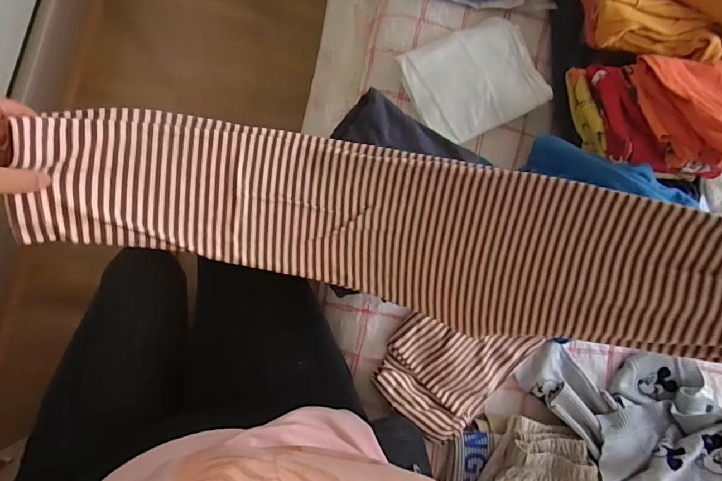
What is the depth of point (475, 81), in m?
0.595
